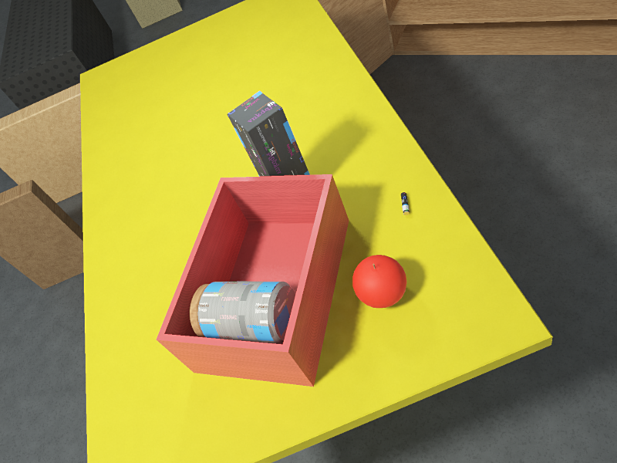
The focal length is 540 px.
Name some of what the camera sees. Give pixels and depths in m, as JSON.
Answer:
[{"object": "jar", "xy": [242, 311], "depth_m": 0.742}, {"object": "box", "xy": [268, 137], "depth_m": 0.854}]

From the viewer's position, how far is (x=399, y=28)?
2.244m

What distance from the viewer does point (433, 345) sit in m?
0.758

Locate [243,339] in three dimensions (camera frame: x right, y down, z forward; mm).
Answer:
(-92, 154, 761)

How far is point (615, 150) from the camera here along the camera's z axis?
5.408ft

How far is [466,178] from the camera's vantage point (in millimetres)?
1745

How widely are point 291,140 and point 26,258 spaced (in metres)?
1.378

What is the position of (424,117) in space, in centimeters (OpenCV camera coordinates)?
(42.6, -41.7, 196.6)

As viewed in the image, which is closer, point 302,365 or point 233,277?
point 302,365

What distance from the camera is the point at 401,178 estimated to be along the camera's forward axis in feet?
3.145

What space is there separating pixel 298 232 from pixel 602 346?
34.45 inches

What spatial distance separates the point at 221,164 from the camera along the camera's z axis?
1.120 meters

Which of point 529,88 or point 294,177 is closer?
point 294,177

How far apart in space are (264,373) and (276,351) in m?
0.100

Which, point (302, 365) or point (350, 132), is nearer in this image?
point (302, 365)

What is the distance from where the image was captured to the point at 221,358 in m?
0.755

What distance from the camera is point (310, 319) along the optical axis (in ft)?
2.481

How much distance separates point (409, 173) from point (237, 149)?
0.381m
